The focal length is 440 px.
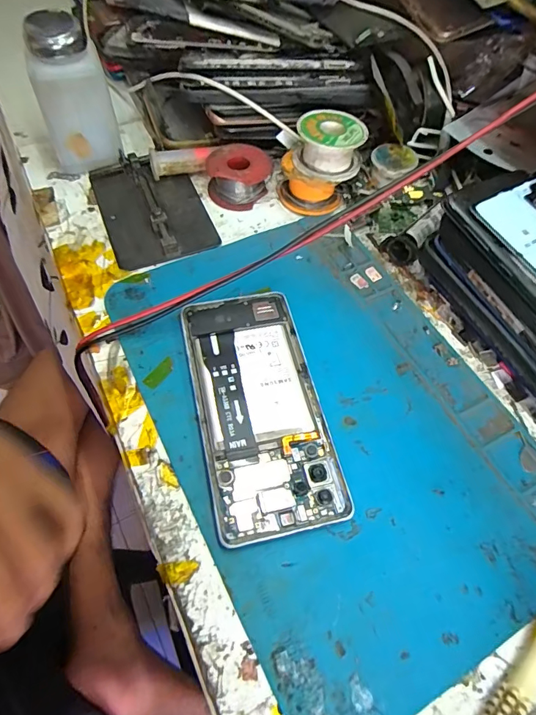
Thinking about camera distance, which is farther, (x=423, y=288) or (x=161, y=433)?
(x=423, y=288)

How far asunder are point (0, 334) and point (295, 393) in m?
1.42

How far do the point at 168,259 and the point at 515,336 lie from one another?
243mm

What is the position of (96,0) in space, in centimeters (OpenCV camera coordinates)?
(-20.0, -41.7, 51.6)

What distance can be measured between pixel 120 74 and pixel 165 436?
16.25 inches

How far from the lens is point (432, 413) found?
0.903 feet

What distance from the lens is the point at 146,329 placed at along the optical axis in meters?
0.30

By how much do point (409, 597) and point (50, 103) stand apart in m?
0.40

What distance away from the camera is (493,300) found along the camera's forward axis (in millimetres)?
272

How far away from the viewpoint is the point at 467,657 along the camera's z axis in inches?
8.18

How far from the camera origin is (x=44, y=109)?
0.33 m

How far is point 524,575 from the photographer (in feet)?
0.75

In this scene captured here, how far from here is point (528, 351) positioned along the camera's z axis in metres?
0.26

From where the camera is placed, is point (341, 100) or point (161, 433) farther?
point (341, 100)

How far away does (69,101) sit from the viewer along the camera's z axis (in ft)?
1.08

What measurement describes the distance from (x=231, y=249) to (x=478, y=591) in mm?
273

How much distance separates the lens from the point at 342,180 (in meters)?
0.34

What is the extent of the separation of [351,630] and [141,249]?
283 millimetres

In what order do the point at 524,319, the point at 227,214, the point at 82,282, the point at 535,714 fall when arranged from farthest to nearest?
1. the point at 227,214
2. the point at 82,282
3. the point at 524,319
4. the point at 535,714

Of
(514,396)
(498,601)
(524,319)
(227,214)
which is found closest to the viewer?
(498,601)

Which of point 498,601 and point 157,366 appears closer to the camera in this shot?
point 498,601

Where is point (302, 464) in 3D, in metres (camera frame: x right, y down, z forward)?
(0.020, 0.061, 0.246)

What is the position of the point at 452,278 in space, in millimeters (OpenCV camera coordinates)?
(126, -53, 298)
